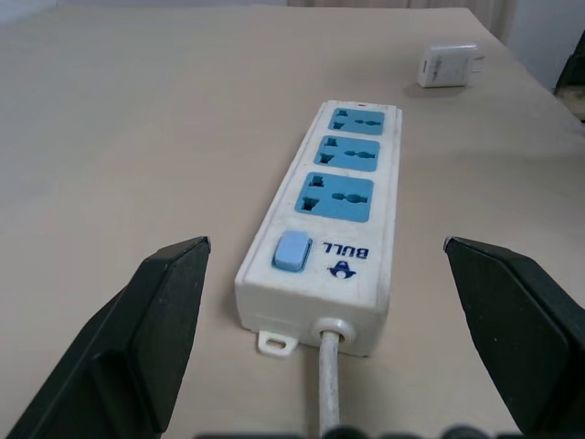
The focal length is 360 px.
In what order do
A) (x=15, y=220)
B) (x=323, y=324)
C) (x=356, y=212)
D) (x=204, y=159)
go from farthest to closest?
(x=204, y=159), (x=15, y=220), (x=356, y=212), (x=323, y=324)

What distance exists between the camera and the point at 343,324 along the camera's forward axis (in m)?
0.12

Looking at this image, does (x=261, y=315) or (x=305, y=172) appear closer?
(x=261, y=315)

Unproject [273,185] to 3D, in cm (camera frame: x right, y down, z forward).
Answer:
(-1.2, -2.1, 22.3)

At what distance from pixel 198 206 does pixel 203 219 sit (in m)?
0.01

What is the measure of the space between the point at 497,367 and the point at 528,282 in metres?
0.02

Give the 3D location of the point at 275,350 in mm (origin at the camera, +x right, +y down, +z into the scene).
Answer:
(-7, 49, 136)

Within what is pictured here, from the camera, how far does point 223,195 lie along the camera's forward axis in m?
0.22

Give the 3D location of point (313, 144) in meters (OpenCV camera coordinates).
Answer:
(0.012, -0.042, 0.202)

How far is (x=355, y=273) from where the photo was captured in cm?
13.1

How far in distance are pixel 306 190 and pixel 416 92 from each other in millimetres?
217

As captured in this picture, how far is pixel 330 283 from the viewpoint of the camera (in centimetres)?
12.7

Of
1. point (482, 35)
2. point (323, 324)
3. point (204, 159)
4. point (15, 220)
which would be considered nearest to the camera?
point (323, 324)

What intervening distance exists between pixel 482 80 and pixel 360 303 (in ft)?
1.06

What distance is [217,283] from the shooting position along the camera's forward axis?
0.17 metres

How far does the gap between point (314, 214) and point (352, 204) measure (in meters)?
0.02

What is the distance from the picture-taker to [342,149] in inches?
7.74

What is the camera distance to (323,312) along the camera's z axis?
0.13 metres

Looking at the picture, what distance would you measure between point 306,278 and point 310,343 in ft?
0.09

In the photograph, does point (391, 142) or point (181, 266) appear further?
point (391, 142)

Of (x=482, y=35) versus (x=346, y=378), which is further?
(x=482, y=35)

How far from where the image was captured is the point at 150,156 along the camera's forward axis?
0.25 m

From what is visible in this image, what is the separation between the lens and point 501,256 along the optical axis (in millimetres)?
79
